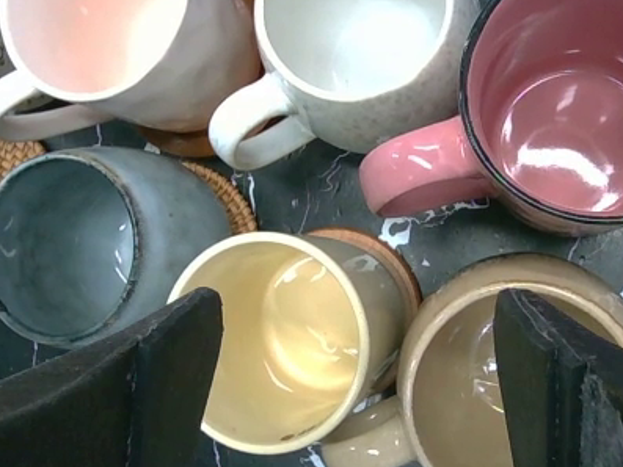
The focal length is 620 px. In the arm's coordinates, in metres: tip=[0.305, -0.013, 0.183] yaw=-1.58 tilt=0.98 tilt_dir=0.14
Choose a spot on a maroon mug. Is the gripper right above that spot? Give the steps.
Maroon mug: pixel (611, 71)
Where the gripper would land: (439, 289)
Offset right in the image ~ 0.082 m
Offset up in the image ~ 0.098 m
Image right, in the arm's axes = (cos(yaw), sin(yaw)) = (cos(-1.58), sin(-1.58)) = (-0.009, -1.000)
Image up, in the arm's axes = (-sin(yaw), cos(yaw)) = (1.000, -0.009)
Move = offset right * image right + offset up * image up = 0.082 * (-0.009, -1.000) + 0.098 * (1.000, -0.009) = (0.097, -0.083) m
Target = tip + move = (0.305, -0.013) + (0.097, -0.083) = (0.402, -0.096) m
Length of the move = sqrt(0.097**2 + (-0.083)**2) = 0.128 m
Lined up (within 0.02 m)? 0.128 >= 0.02, so no
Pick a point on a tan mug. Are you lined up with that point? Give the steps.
Tan mug: pixel (443, 420)
Where the gripper would land: (439, 289)
Offset right in the image ~ 0.008 m
Offset up in the image ~ -0.052 m
Image right, in the arm's axes = (cos(yaw), sin(yaw)) = (cos(-1.58), sin(-1.58)) = (-0.009, -1.000)
Image up, in the arm's axes = (-sin(yaw), cos(yaw)) = (1.000, -0.009)
Move = offset right * image right + offset up * image up = 0.008 * (-0.009, -1.000) + (-0.052) * (1.000, -0.009) = (-0.052, -0.008) m
Target = tip + move = (0.305, -0.013) + (-0.052, -0.008) = (0.253, -0.021) m
Length of the move = sqrt((-0.052)**2 + (-0.008)**2) = 0.053 m
Lined up (within 0.02 m)? 0.053 >= 0.02, so no
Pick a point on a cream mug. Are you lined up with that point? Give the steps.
Cream mug: pixel (123, 24)
Where the gripper would land: (439, 289)
Offset right in the image ~ -0.149 m
Offset up in the image ~ 0.131 m
Image right, in the arm's axes = (cos(yaw), sin(yaw)) = (cos(-1.58), sin(-1.58)) = (-0.009, -1.000)
Image up, in the arm's axes = (-sin(yaw), cos(yaw)) = (1.000, -0.009)
Move = offset right * image right + offset up * image up = -0.149 * (-0.009, -1.000) + 0.131 * (1.000, -0.009) = (0.132, 0.148) m
Target = tip + move = (0.305, -0.013) + (0.132, 0.148) = (0.437, 0.135) m
Length of the move = sqrt(0.132**2 + 0.148**2) = 0.198 m
Lined up (within 0.02 m)? 0.198 >= 0.02, so no
